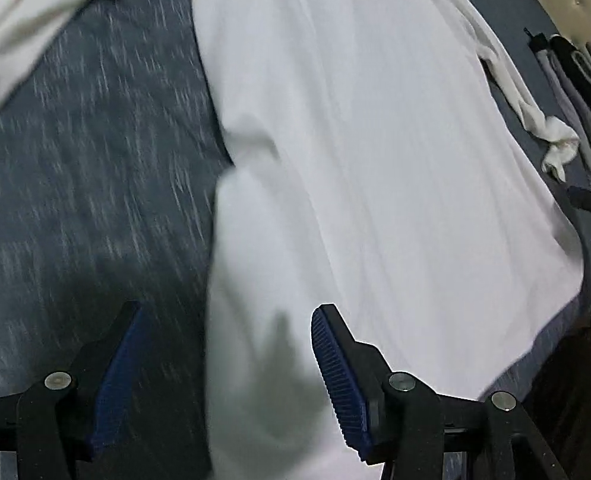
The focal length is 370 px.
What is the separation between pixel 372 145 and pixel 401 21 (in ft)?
0.570

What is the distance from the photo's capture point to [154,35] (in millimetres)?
185

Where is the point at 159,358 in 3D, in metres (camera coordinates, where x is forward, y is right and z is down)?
(0.149, -0.058, 0.054)

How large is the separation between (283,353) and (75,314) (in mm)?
95

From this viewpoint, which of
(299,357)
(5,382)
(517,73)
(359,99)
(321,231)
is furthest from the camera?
(517,73)

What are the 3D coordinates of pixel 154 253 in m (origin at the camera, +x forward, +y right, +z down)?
(0.160, -0.065, 0.007)

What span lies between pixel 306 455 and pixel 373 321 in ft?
0.271

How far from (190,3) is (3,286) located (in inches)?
8.12

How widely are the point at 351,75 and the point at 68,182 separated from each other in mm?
201

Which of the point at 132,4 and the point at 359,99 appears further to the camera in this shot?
the point at 359,99

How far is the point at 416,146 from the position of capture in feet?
0.864

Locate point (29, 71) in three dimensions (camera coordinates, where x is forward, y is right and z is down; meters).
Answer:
(0.138, -0.136, -0.088)

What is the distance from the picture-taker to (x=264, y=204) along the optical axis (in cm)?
18.0

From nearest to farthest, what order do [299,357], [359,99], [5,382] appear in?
[5,382] < [299,357] < [359,99]

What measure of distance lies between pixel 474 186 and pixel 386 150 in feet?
0.366

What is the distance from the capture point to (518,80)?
43.8 centimetres

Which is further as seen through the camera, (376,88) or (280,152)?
(376,88)

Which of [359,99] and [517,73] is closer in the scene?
[359,99]

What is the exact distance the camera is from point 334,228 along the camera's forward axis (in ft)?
0.648

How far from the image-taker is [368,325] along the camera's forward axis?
20.1 centimetres

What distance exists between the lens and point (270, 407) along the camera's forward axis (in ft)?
0.521

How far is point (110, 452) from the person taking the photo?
0.125m

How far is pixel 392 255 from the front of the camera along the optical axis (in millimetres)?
222
